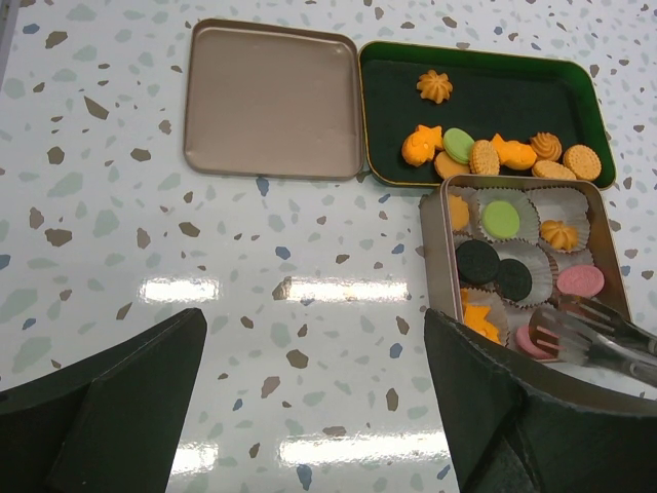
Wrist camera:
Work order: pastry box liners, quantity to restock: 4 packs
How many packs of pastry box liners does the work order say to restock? The work order says to restock 4 packs.
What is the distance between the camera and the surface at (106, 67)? 41.2 centimeters.
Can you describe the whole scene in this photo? A white speckled surface holds an empty tan tray or lid, a dark green tray with assorted biscuits, and a metal box with more treats in paper cups. Metal tongs reach into the box from the right, and two dark gripper fingers show at the bottom. Bright light reflects off the surface.
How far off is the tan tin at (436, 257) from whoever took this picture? 39.5 centimeters.
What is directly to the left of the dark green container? An empty tan tray or lid is directly to its left.
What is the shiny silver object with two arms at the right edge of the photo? It is a pair of metal tongs.
